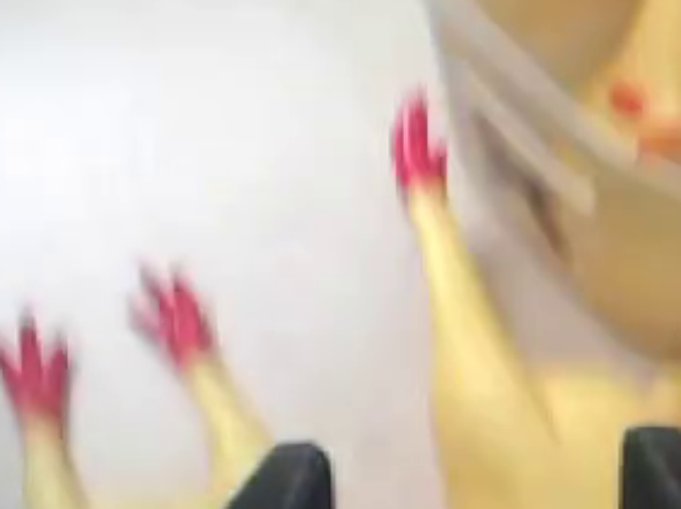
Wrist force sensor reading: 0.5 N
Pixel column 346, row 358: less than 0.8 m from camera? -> yes
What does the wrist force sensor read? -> 0.5 N
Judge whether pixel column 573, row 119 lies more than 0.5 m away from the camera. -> no
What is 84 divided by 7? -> 12
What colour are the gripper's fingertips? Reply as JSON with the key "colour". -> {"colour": "black"}
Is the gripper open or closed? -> It's open
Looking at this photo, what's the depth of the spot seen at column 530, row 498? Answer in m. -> 0.306
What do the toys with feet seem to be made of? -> They seem to be made of soft rubber or plastic.
